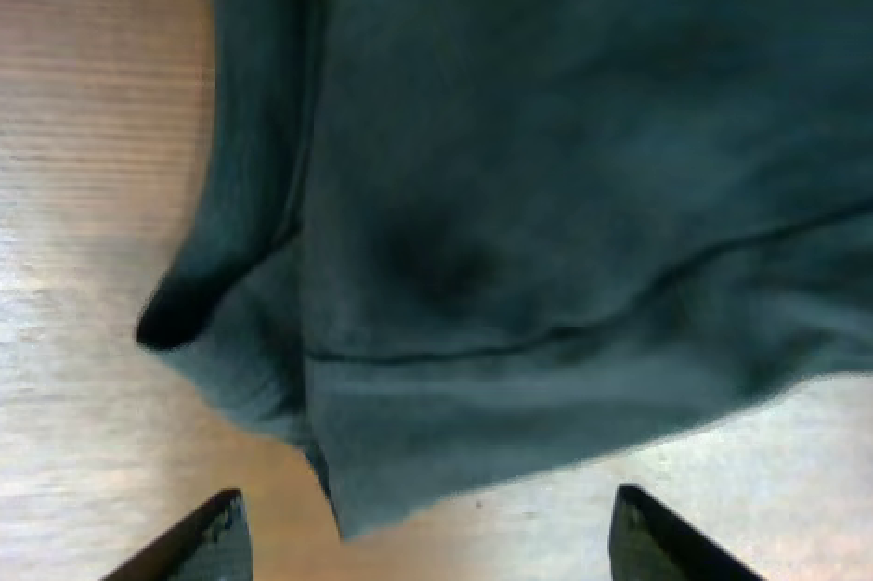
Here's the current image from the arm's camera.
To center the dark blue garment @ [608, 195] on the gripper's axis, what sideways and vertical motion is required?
You'd move 3.7 centimetres right and 3.8 centimetres up.

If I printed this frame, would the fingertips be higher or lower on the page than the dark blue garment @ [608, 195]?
The fingertips are lower in the frame.

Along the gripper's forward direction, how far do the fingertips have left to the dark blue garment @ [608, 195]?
It's 5.1 centimetres.

